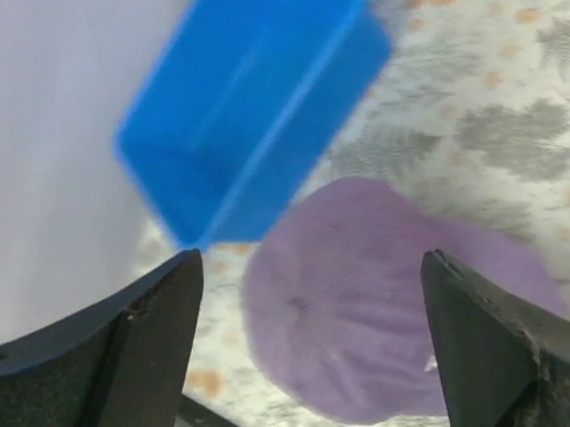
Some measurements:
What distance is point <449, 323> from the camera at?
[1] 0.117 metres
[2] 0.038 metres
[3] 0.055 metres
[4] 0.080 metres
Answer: [1] 0.117 metres
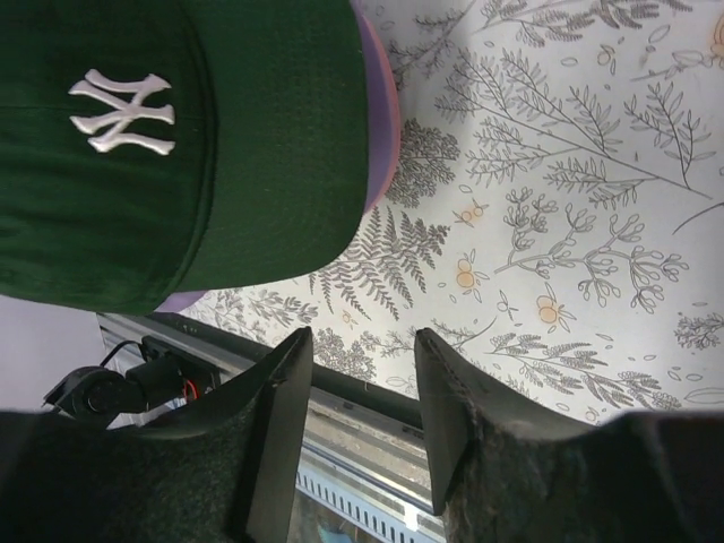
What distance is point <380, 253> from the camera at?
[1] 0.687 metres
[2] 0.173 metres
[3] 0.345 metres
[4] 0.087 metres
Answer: [3] 0.345 metres
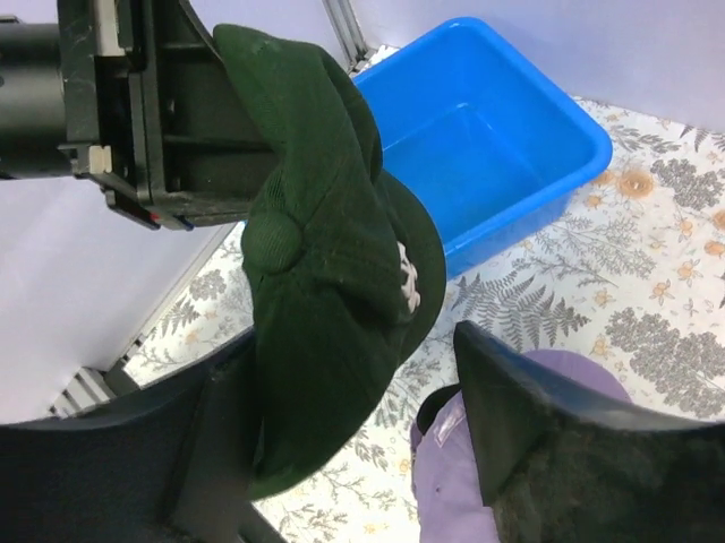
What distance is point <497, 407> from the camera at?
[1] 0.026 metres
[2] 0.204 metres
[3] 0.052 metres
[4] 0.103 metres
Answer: [4] 0.103 metres
